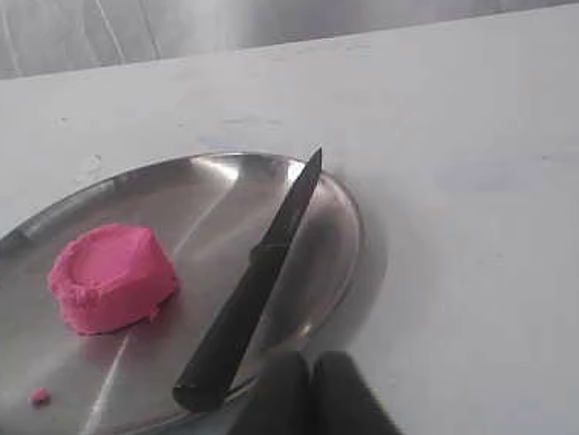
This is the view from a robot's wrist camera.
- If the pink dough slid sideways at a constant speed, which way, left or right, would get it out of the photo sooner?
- left
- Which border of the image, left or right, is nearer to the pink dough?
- left
